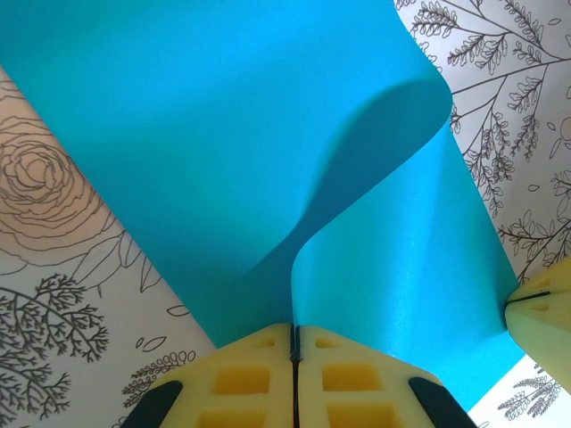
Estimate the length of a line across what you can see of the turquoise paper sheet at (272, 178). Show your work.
Actual size ≈ 10.1 cm
Edges: (156, 266), (430, 61)
Size in pixels = sqrt((430 - 156)^2 + (266 - 61)^2) = 342 px
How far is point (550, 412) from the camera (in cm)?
14.2
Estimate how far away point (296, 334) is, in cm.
8.3
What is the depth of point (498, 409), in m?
0.132
